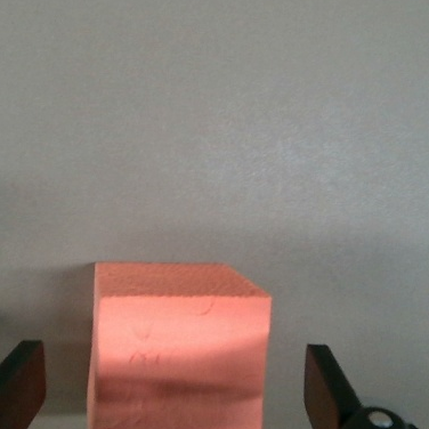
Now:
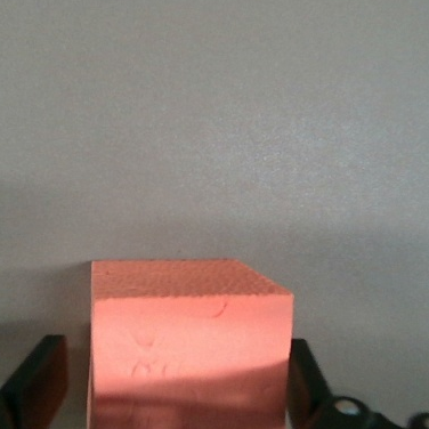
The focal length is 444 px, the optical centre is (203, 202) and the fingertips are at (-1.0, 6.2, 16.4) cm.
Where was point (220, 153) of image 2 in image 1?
[213, 168]
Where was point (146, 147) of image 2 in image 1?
[147, 162]
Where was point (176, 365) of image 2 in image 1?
[168, 355]
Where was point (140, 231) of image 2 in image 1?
[139, 236]
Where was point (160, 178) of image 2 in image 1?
[158, 190]
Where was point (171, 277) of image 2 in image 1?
[166, 279]
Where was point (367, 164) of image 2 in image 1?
[347, 181]
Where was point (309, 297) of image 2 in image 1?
[290, 299]
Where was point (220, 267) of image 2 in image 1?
[210, 271]
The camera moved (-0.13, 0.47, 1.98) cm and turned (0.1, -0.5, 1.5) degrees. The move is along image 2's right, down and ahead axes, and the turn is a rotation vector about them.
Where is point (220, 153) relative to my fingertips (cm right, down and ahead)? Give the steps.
In image 1: (213, 168)
Lens distortion: small
Without the rotation = (213, 168) rotated by (-0.1, 0.5, -1.5) degrees = (216, 168)
Shift in y = 168 - 153 = 15 px
Pixels from centre = 168 - 202 = -34 px
Depth = (focal length * move down - pixels from centre * move ahead) / shift = (444 * 0.47 - (-34) * 1.98) / 15 = (208.68 - (-67.32)) / 15 = 276 / 15 = 18.4 cm
Right of the camera = (x - centre x) * depth / focal length = (220 - 203) * 18.4 / 444 = 0.7 cm
Down from the camera = (y - centre y) * depth / focal length = (153 - 202) * 18.4 / 444 = -2.0 cm
From the fingertips = (right, down, depth) - fingertips = (0.7, -2.0, 18.4) - (-1.0, 6.2, 16.4) = (1.7, -8.2, 2.0) cm
Between the fingers? no
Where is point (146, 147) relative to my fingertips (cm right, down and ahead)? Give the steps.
In image 1: (147, 162)
Lens distortion: small
Without the rotation = (147, 162) rotated by (-0.1, 0.5, -1.5) degrees = (150, 164)
Shift in y = 164 - 147 = 17 px
Pixels from centre = 164 - 202 = -38 px
Depth = (focal length * move down - pixels from centre * move ahead) / shift = (444 * 0.47 - (-38) * 1.98) / 17 = (208.68 - (-75.24)) / 17 = 283.92 / 17 = 16.7 cm
Right of the camera = (x - centre x) * depth / focal length = (146 - 203) * 16.7 / 444 = -2.1 cm
Down from the camera = (y - centre y) * depth / focal length = (147 - 202) * 16.7 / 444 = -2.1 cm
From the fingertips = (right, down, depth) - fingertips = (-2.1, -2.1, 16.7) - (-1.0, 6.2, 16.4) = (-1.1, -8.3, 0.3) cm
Between the fingers? no
